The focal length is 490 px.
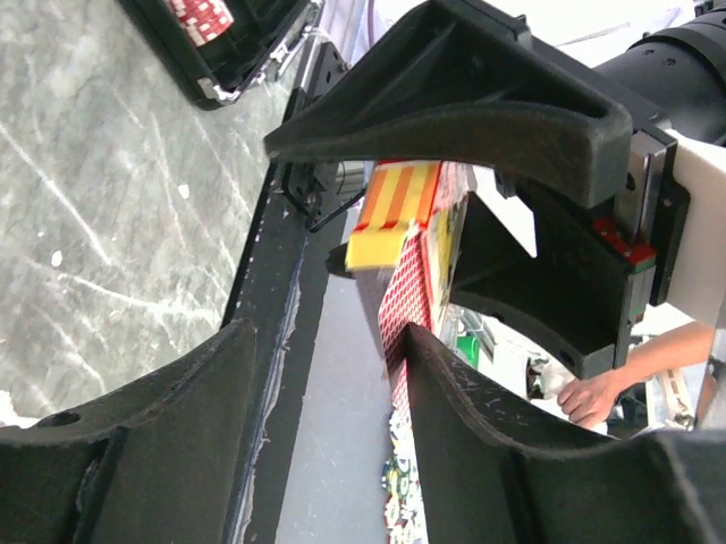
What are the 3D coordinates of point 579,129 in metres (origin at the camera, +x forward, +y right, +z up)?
(0.106, 0.046, 0.031)

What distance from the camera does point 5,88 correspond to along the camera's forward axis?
0.244 meters

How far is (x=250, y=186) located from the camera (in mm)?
412

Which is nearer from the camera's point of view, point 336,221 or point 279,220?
point 279,220

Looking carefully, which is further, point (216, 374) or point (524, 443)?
point (216, 374)

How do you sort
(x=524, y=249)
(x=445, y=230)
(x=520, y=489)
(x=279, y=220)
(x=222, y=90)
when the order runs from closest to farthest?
(x=520, y=489) < (x=445, y=230) < (x=524, y=249) < (x=222, y=90) < (x=279, y=220)

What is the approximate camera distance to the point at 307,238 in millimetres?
480

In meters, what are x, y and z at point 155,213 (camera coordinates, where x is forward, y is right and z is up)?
(0.325, -0.140, 0.039)

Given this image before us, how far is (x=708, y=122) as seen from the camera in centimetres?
14.8

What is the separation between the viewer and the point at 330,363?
50.8 cm

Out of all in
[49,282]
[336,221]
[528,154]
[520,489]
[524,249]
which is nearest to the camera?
[520,489]

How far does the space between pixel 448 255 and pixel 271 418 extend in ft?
0.952

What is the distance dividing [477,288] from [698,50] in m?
0.104

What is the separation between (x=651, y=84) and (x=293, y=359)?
0.362 metres

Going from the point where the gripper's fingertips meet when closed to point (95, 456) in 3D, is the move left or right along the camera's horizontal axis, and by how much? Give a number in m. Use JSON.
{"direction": "left", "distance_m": 0.022}

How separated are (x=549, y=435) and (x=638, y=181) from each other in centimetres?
8.6

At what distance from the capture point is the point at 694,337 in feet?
3.016

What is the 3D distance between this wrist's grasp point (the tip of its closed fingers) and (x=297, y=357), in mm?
317

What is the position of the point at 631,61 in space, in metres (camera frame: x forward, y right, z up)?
(0.160, 0.086, 0.068)

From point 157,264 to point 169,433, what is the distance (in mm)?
266

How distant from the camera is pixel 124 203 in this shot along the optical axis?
0.303 metres

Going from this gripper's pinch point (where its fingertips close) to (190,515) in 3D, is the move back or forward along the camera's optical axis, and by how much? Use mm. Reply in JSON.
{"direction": "back", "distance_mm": 57}

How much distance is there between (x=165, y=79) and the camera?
33.7cm

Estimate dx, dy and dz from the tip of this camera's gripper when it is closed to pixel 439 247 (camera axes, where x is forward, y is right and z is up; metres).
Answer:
(0.011, 0.035, 0.026)

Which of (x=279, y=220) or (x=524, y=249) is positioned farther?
(x=279, y=220)

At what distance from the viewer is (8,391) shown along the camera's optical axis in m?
0.238

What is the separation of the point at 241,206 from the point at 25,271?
17.9 cm
